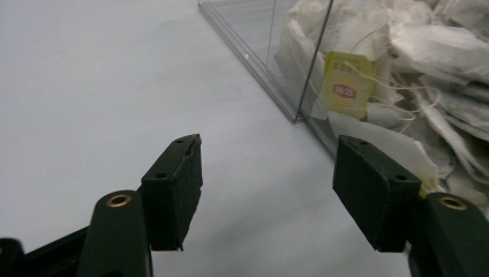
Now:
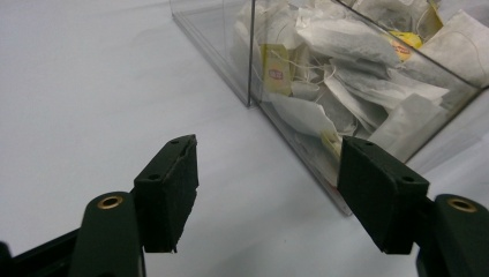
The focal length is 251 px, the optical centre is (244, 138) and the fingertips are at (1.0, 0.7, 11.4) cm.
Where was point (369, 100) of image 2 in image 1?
[480, 137]
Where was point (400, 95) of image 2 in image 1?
out of view
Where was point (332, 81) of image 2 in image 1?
[432, 109]
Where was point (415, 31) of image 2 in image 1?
out of view
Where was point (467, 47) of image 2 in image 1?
out of view
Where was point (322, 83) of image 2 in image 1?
[419, 112]
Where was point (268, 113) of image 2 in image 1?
[318, 132]
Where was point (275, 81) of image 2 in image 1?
[341, 99]
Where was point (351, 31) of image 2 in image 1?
[459, 44]
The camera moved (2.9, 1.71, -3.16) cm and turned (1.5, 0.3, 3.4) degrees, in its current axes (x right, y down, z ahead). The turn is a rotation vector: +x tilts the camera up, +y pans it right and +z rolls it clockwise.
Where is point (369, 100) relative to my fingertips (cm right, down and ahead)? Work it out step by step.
In image 1: (480, 137)
Lens distortion: small
Without the rotation = (480, 137) rotated by (-1.5, -0.3, -3.4) degrees = (477, 130)
Parallax in x = 477 − 369 = 108 px
Pixels from centre = 477 − 244 = 233 px
Depth = (focal length × move right − pixels from centre × move ahead) ÷ parallax = (251 × 2.9 − 233 × (-3.16)) ÷ 108 = (727.9 − (-736.28)) ÷ 108 = 1464.18 ÷ 108 = 13.6 cm
Right of the camera = (x − centre x) × depth ÷ focal length = (369 − 244) × 13.6 ÷ 251 = 6.8 cm
Down from the camera = (y − centre y) × depth ÷ focal length = (100 − 138) × 13.6 ÷ 251 = -2.1 cm
From the fingertips = (right, down, depth) − fingertips = (6.8, -2.1, 13.6) − (1.0, 0.7, 11.4) = (5.8, -2.8, 2.2) cm
Between the fingers? no
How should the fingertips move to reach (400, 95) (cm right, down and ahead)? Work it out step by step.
In image 1: out of view, so can't triangulate
Estimated depth ≈ 12.5 cm
Right of the camera = (x − centre x) × depth ÷ focal length = (400 − 244) × 12.5 ÷ 251 = 7.8 cm
Down from the camera = (y − centre y) × depth ÷ focal length = (95 − 138) × 12.5 ÷ 251 = -2.1 cm
From the fingertips = (right, down, depth) − fingertips = (7.8, -2.1, 12.5) − (1.0, 0.7, 11.4) = (6.8, -2.8, 1.1) cm
Between the fingers? no
